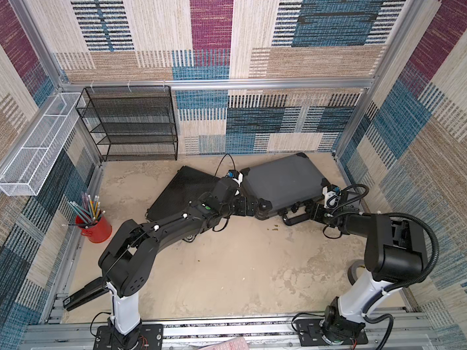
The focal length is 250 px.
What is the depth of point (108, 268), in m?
0.501
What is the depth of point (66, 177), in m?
1.001
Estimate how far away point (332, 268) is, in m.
0.883
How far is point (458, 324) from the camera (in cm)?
68.2
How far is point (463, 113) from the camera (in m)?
0.640
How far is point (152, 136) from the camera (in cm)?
117.5
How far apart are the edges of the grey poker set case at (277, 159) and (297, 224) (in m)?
0.284
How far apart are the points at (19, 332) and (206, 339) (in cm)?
55.7
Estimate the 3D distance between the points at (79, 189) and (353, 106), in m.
1.242
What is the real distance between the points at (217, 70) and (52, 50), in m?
0.576
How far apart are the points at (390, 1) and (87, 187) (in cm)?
132.9
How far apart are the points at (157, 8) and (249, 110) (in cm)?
51.6
